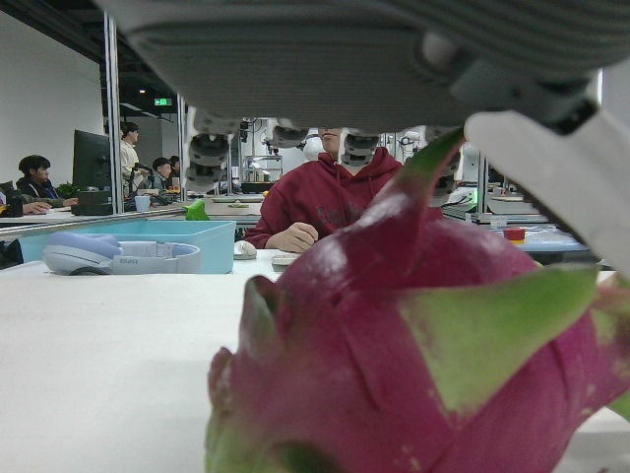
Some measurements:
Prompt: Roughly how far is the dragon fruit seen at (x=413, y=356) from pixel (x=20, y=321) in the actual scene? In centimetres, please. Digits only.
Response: 37.9

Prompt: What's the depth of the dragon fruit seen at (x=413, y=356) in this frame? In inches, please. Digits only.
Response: 3.9

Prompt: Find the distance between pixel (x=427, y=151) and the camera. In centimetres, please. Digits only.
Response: 14.4

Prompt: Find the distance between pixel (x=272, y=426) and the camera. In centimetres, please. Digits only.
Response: 10.6

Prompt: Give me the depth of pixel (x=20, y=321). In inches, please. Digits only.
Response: 14.6

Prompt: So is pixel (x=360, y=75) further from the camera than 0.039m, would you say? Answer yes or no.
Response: Yes.

